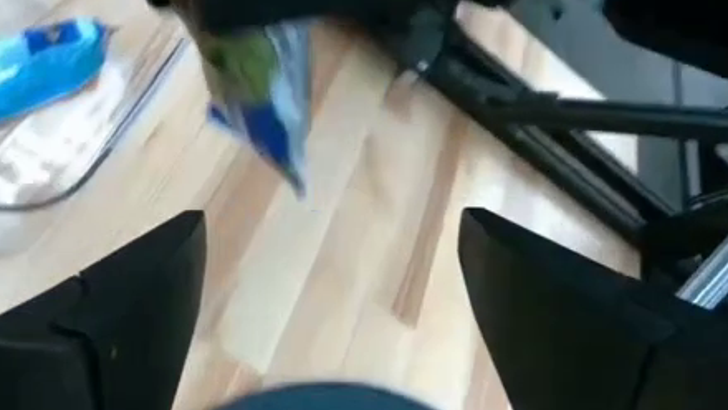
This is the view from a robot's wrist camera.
[request] Left of the end effector or right of it, where's the multicoloured wrapper at pixel (17, 71)?
[reply] Left.
[request] gripper pushed 40 centimetres where it points... still short of the multicoloured wrapper at pixel (17, 71)? Write 1 for yes and 0 for no.
[reply] 0
